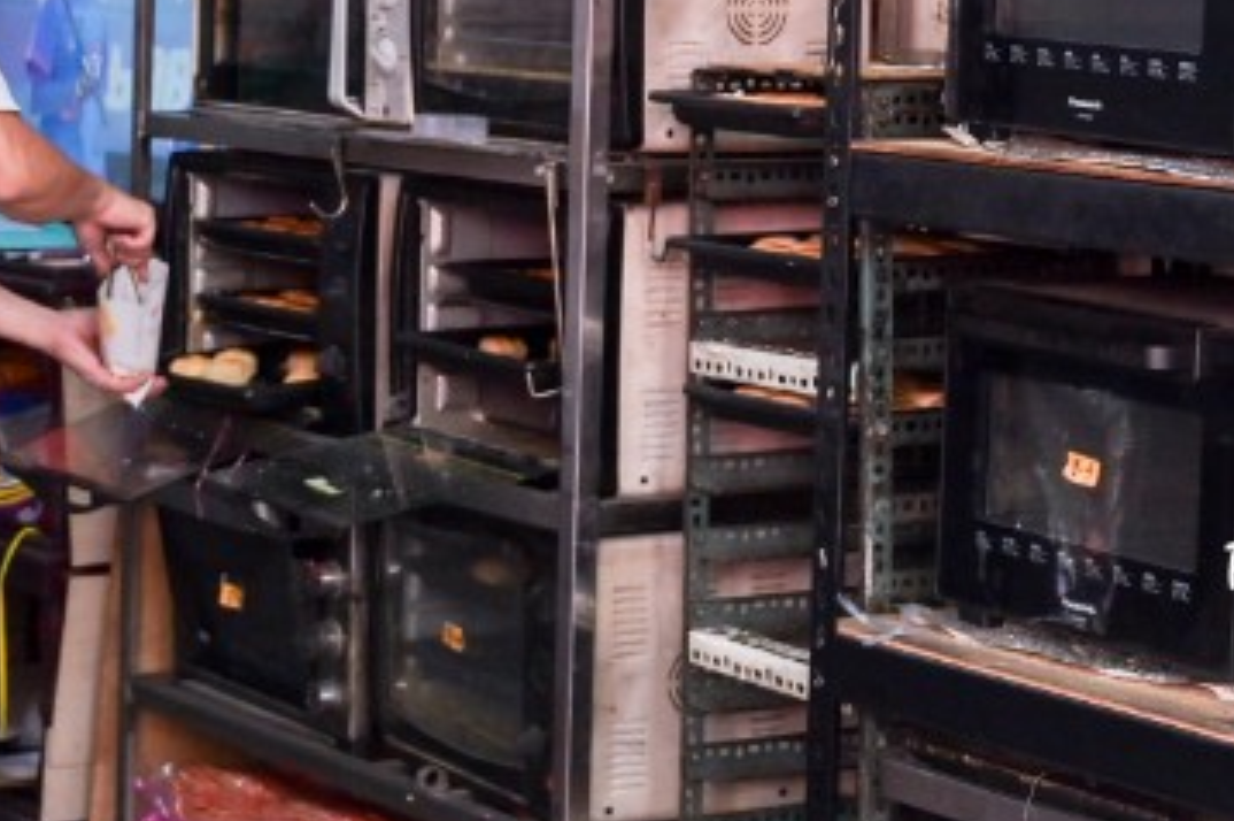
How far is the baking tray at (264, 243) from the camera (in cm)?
477.7
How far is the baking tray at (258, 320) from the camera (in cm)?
475.0
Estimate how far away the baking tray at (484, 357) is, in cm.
439.5
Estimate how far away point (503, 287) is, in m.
4.426
